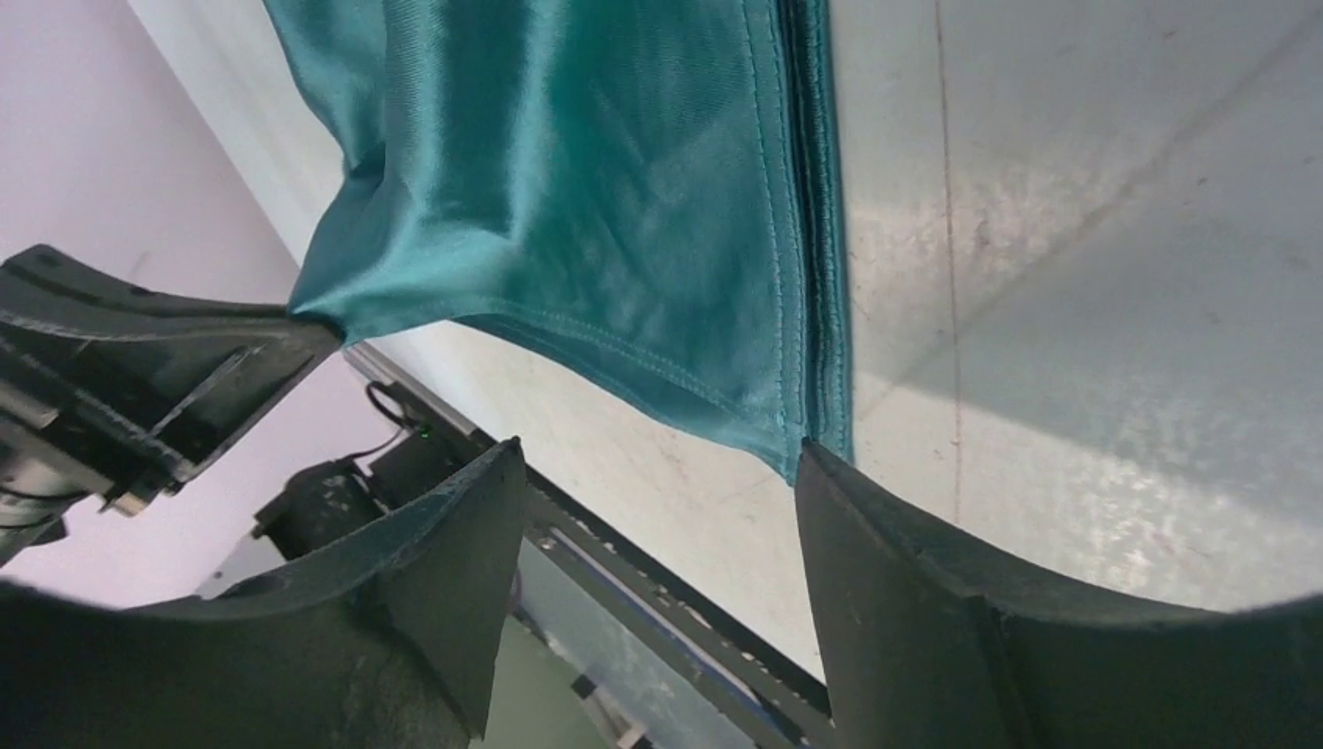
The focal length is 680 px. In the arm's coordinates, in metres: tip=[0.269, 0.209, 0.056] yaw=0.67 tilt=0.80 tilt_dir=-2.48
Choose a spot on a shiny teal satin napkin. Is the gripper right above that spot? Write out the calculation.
Shiny teal satin napkin: pixel (585, 206)
Going straight down, the gripper lands at: (776, 355)
Error right in the picture ≈ -0.070 m
Error up in the picture ≈ 0.008 m
Picture right, in the arm's axes = (cos(yaw), sin(yaw)) = (cos(0.67), sin(0.67)) = (0.784, 0.621)
Picture up, in the arm's axes = (-sin(yaw), cos(yaw)) = (-0.621, 0.784)
Move = error right × picture right + error up × picture up = -0.070 × (0.784, 0.621) + 0.008 × (-0.621, 0.784) = (-0.060, -0.037) m
Goal = tip + move = (0.269, 0.209) + (-0.060, -0.037) = (0.209, 0.172) m
Distance to move = √((-0.060)² + (-0.037)²) = 0.070 m
Lined up (within 0.02 m)? 0.070 ≥ 0.02, so no
